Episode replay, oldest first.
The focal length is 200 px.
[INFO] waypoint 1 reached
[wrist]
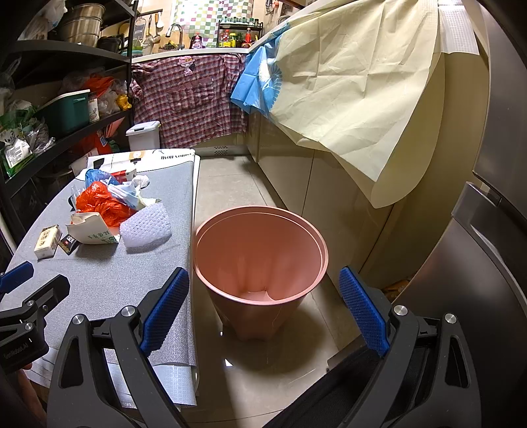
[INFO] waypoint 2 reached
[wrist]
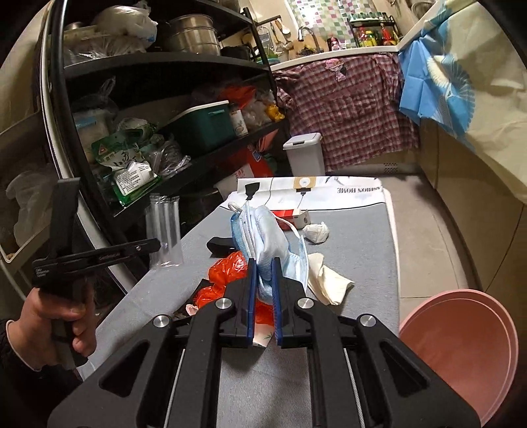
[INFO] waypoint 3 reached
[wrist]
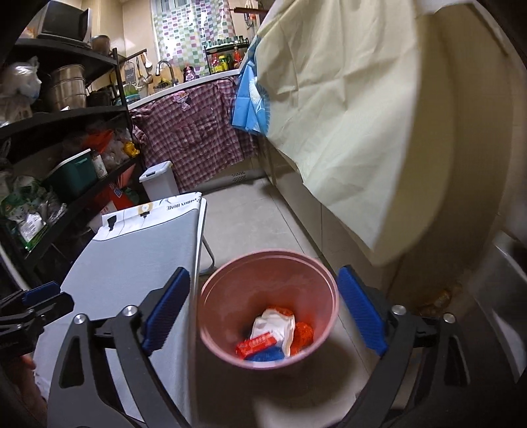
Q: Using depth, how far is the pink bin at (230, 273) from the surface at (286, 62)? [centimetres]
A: Best guess: 47.0 centimeters.
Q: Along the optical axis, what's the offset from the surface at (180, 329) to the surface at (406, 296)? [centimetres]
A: That's about 4.3 centimeters.
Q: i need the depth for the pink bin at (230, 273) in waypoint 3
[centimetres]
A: That's 41.2 centimeters.
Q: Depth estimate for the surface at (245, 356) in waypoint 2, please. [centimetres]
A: Somewhere near 19.6 centimeters.
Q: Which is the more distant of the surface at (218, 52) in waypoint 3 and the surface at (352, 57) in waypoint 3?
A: That's the surface at (218, 52) in waypoint 3.
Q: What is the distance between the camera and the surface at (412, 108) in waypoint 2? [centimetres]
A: Depth: 56.9 centimeters.
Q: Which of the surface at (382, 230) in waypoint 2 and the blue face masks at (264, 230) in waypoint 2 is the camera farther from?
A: That would be the surface at (382, 230) in waypoint 2.
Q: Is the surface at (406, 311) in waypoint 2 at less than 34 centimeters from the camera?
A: no
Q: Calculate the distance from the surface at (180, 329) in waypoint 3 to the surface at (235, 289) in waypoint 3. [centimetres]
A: About 19.8 centimeters apart.
